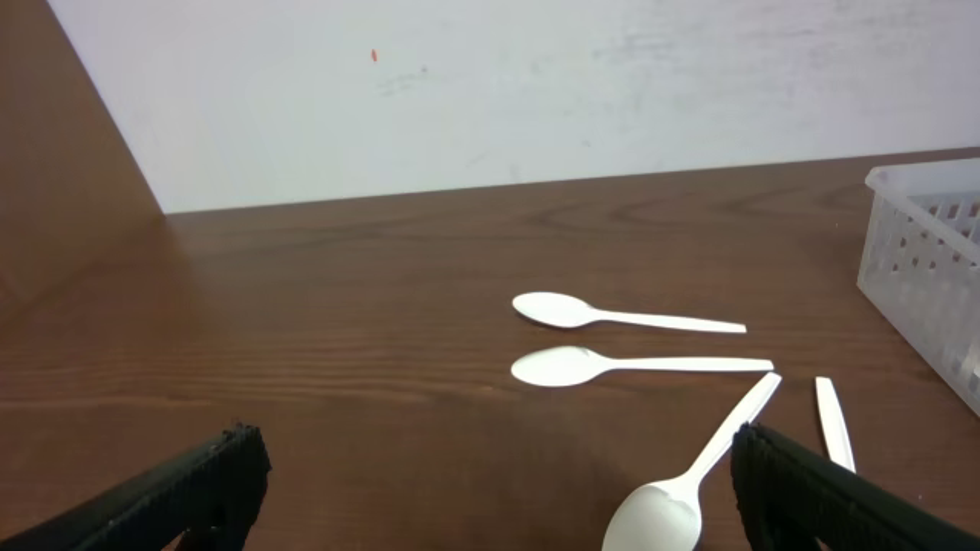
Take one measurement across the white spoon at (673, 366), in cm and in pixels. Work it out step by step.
Physical size: about 17.0 cm
Endpoints: (512, 366), (772, 366)
Size in pixels = 772 - 512 = 260 px
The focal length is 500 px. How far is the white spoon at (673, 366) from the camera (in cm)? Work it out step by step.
Depth = focal length * physical size / size in pixels = 500 * 17.0 / 260 = 32.7 cm
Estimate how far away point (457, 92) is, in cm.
54.6
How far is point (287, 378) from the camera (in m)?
0.368
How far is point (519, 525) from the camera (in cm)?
25.2
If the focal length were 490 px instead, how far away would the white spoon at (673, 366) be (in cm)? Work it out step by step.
Depth = focal length * physical size / size in pixels = 490 * 17.0 / 260 = 32.0 cm
